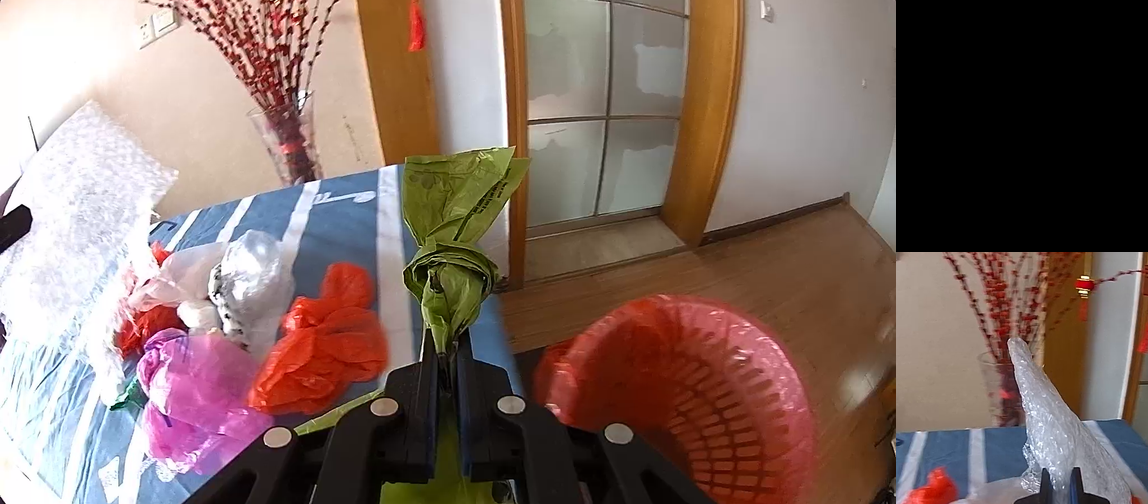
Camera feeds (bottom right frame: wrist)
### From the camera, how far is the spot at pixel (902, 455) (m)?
approximately 0.482 m

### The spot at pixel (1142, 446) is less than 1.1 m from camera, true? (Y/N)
Y

